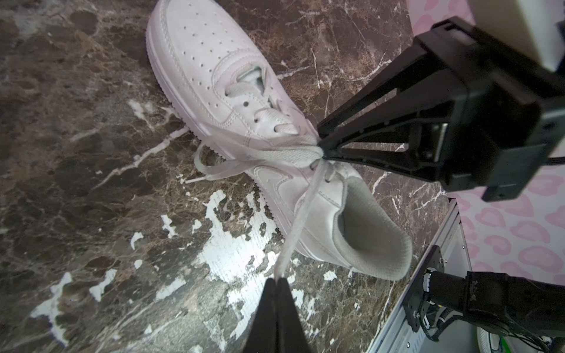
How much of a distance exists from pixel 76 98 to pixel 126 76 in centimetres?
3.8

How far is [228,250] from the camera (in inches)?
8.01

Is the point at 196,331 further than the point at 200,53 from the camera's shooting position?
Yes

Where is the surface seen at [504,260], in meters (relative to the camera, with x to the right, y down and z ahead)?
(0.685, 0.235, 0.587)

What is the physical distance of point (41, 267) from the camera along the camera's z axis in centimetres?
13.2

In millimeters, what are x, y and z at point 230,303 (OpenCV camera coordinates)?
(-45, 121, 201)

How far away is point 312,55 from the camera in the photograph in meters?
0.291

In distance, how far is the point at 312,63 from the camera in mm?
290

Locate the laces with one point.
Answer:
[300,208]

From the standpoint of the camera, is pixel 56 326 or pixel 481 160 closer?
pixel 481 160

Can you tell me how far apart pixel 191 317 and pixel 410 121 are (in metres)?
0.224

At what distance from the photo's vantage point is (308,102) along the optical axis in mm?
281

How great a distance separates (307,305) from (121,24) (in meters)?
0.338

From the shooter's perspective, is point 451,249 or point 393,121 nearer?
point 393,121

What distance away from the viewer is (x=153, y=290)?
166mm

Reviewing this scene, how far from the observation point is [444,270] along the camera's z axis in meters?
0.521

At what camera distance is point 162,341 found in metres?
0.167

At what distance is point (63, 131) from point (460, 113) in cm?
24.9
